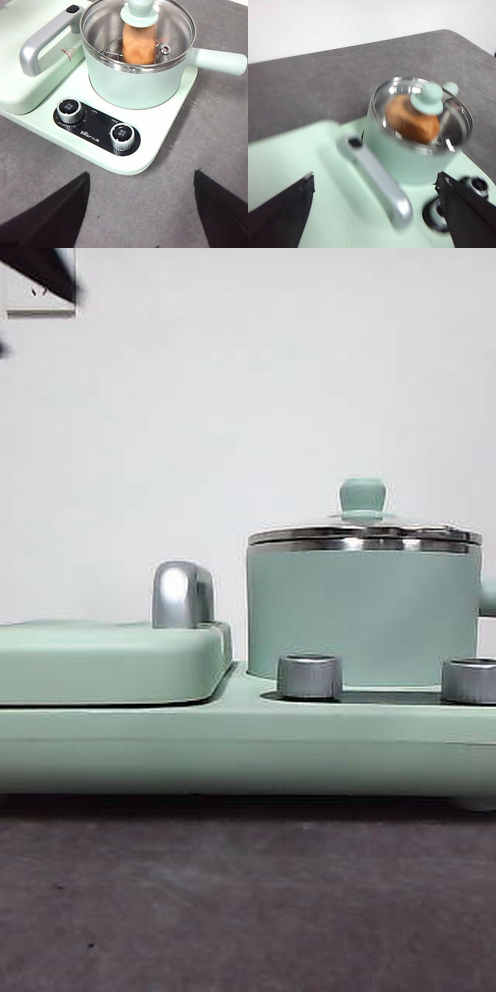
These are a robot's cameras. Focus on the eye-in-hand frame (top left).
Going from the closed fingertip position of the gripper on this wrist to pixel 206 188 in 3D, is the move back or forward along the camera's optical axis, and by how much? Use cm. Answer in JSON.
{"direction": "back", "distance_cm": 2.5}

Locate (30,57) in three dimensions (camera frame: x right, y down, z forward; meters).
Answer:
(-0.124, -0.089, 0.322)

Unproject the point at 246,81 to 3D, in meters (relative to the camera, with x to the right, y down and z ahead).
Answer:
(0.250, -0.087, 0.463)

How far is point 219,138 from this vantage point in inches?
15.47

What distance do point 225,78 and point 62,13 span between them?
327 mm

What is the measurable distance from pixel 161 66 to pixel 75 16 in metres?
0.166

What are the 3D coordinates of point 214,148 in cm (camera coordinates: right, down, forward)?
(15.2, 4.1, 38.3)

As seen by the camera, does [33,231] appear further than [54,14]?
No

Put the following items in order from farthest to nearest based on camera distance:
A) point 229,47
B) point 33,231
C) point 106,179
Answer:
point 229,47, point 106,179, point 33,231

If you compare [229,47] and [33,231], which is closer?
[33,231]

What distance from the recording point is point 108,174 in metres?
0.360

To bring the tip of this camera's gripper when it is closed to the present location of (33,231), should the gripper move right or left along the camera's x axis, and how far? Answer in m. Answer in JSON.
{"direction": "left", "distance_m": 0.038}

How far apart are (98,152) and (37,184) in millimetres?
109

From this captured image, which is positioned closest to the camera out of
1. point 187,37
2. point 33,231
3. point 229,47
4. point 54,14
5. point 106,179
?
point 33,231

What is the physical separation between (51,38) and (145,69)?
0.146 metres

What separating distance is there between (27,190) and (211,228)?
1.019 ft

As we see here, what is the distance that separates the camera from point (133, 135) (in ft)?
1.030

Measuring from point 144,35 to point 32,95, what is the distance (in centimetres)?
17.6

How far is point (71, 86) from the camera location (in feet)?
1.237

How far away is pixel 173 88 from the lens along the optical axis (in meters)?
0.348

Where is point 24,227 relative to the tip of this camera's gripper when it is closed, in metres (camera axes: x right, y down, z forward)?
(-0.041, 0.003, -0.047)

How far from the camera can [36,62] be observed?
33.1 cm

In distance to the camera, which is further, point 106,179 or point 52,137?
point 106,179

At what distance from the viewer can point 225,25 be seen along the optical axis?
22.04 inches

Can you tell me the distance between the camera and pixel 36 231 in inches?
2.92

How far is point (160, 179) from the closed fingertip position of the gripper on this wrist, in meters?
0.244

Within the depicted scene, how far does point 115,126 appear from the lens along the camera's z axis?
12.58 inches
